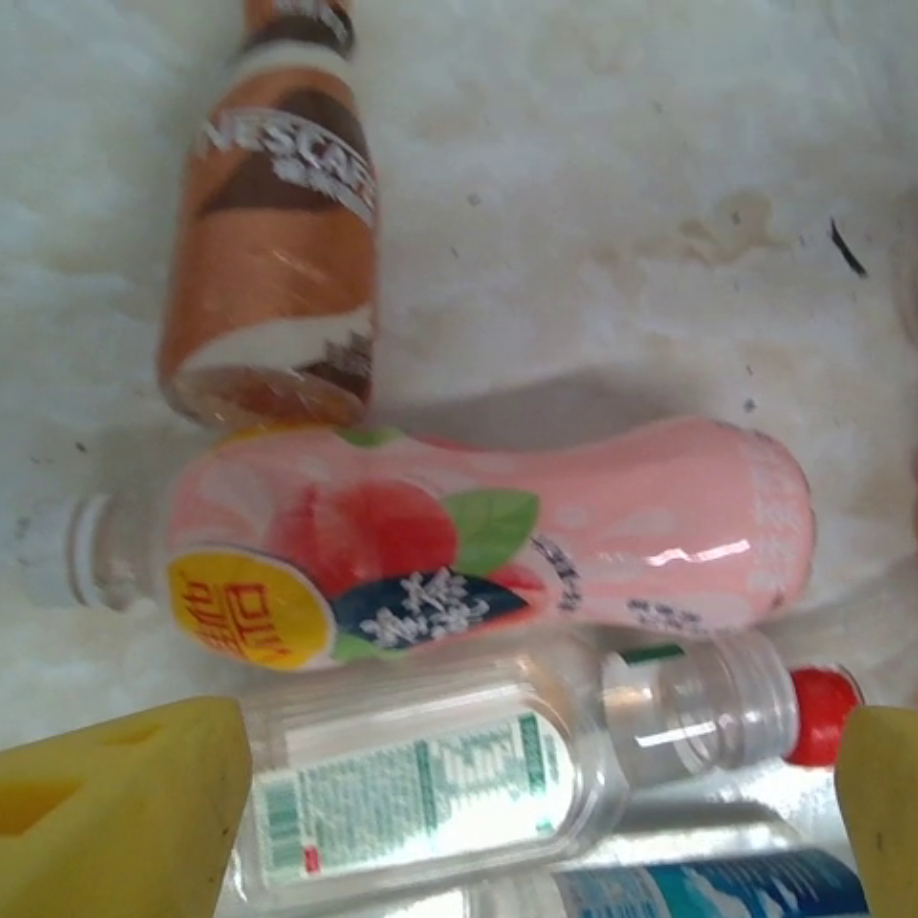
- L/R offset to the pink peach-label bottle near (x=306, y=546): 5.7 cm left
- the brown bottle near (x=272, y=297) side relative to gripper (left/right): left
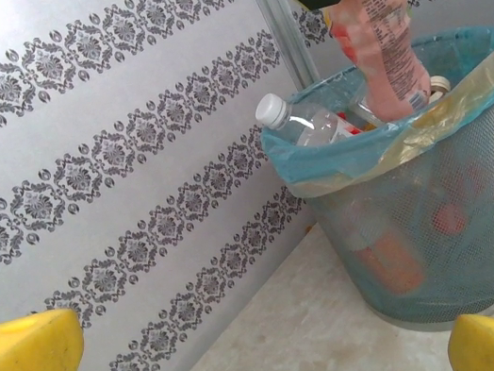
- L/R offset to the bin near (x=422, y=235): 16.0 cm right
- the plastic bottle near (x=370, y=20) side relative to gripper (left/right): right
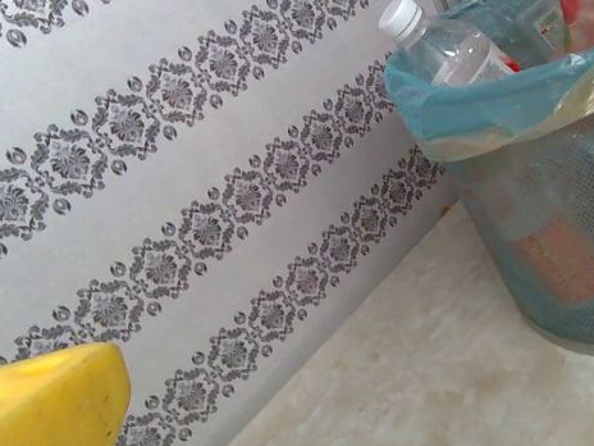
- L/R offset to the bottle near (x=448, y=53): 5.6 cm right
